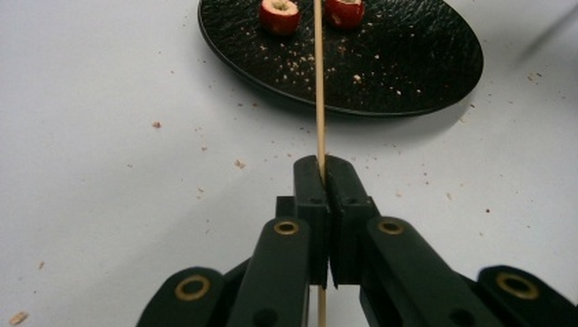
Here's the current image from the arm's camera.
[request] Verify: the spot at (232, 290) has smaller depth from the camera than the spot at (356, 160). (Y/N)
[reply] Y
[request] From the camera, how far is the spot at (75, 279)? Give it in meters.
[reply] 0.118 m
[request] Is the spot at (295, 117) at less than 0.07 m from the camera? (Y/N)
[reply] N
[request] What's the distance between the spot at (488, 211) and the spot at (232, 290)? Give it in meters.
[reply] 0.155 m
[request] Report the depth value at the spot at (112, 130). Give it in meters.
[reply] 0.163 m
